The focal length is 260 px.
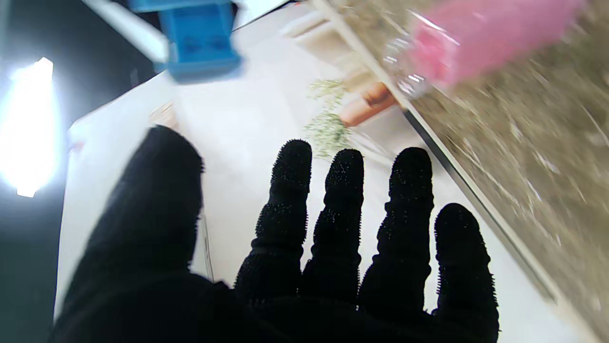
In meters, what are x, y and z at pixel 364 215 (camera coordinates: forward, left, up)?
(0.638, -0.138, -0.097)

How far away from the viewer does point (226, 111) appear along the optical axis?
3.047 ft

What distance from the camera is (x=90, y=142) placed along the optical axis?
107.6 cm

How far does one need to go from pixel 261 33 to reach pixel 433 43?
1.019 meters

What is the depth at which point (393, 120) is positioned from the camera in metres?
0.700

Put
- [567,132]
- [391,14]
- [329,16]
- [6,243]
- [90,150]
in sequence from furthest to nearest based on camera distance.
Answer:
[6,243] → [90,150] → [329,16] → [391,14] → [567,132]

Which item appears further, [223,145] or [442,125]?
[223,145]

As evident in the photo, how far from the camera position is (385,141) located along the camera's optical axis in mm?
688

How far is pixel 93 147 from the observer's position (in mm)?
1054

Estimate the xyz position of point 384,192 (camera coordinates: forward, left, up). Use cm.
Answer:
(64.3, -18.9, -4.2)

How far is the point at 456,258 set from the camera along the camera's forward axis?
10.3cm

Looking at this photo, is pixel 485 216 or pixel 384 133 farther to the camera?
pixel 384 133

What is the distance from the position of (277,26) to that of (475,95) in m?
0.904

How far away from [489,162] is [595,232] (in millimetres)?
157

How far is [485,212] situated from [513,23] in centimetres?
42.2

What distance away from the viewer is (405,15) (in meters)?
0.402

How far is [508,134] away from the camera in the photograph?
32.4 cm

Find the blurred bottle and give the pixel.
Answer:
(475, 38)
